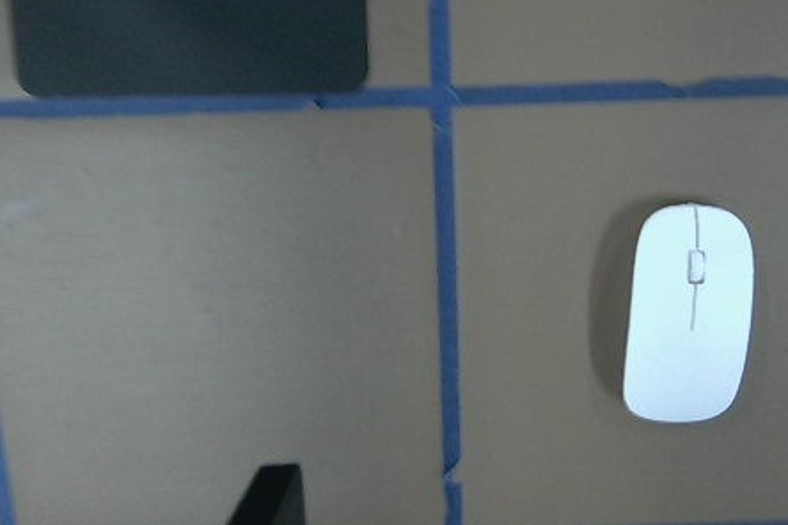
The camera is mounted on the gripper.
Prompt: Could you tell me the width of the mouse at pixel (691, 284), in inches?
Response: about 2 in

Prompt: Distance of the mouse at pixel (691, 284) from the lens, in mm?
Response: about 393 mm

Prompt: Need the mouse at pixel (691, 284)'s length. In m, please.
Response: about 0.11 m

